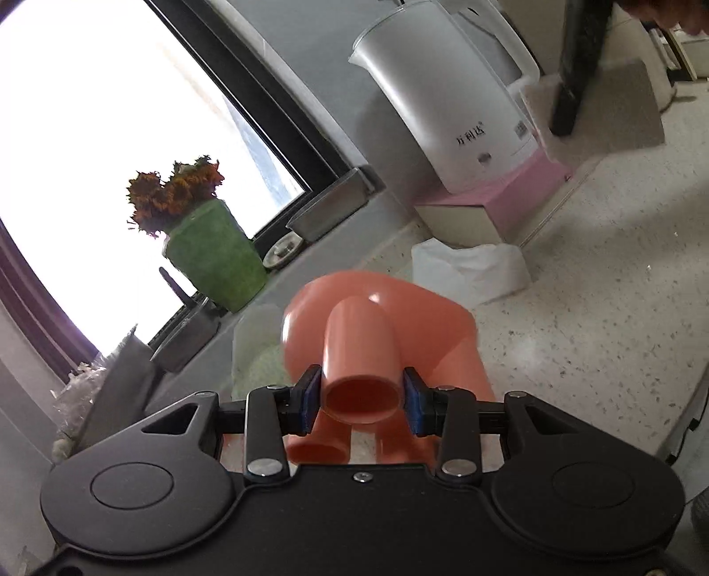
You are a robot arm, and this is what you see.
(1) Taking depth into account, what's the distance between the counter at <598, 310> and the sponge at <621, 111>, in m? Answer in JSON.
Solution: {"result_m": 0.144}
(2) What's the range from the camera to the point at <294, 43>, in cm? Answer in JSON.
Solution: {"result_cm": 37.5}
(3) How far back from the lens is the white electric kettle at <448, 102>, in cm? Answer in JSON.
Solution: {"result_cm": 30.9}
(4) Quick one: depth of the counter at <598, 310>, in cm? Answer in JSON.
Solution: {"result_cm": 20.1}
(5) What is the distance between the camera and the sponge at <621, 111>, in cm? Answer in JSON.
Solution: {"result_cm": 13.7}
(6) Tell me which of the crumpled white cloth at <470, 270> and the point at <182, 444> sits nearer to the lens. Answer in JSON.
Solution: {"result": "point at <182, 444>"}
